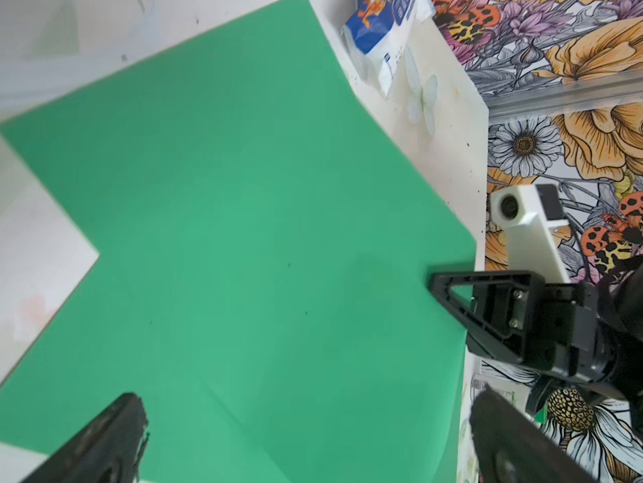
Is the green sheet at column 270, row 230 less than 10 in from the gripper's fingertips? Yes or no?
Yes.

